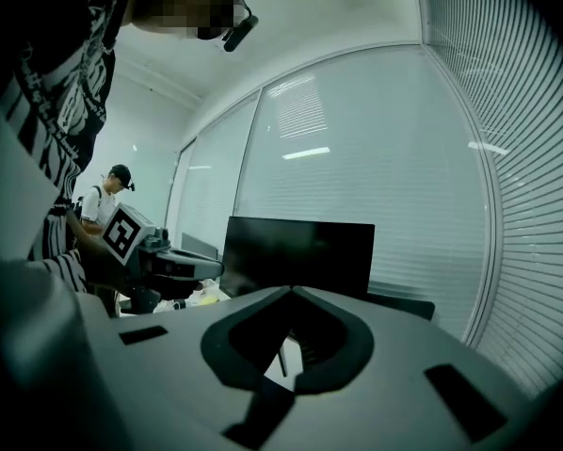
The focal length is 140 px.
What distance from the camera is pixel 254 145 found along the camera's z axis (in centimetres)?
89.2

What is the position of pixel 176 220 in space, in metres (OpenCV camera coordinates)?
(-1.450, -0.050, 1.721)

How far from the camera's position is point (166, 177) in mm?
2203

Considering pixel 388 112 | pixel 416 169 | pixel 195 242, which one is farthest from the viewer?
pixel 195 242

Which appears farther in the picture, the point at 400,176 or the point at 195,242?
the point at 195,242

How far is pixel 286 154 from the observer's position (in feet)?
2.353

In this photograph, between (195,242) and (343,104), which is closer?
(343,104)

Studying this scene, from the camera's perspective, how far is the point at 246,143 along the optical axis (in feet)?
3.074

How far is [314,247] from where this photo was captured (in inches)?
15.16

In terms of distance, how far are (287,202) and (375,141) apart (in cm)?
47.9

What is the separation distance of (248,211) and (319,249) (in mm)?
582

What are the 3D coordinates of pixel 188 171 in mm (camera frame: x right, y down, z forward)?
(-1270, -713, 1671)

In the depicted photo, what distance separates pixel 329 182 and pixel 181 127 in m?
3.520

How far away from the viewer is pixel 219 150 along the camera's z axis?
1187 mm

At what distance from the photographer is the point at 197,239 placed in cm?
113.6

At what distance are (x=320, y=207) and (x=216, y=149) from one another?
1257 millimetres

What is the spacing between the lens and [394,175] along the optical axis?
41.5 centimetres

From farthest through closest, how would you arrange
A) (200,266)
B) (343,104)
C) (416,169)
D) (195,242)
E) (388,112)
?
(195,242), (343,104), (388,112), (416,169), (200,266)

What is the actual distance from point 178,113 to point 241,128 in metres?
2.769

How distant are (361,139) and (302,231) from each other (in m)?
0.476

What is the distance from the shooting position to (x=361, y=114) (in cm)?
48.8

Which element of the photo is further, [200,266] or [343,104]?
[343,104]

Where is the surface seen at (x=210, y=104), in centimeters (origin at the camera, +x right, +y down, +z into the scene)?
(-119.9, -196.7, 173.9)
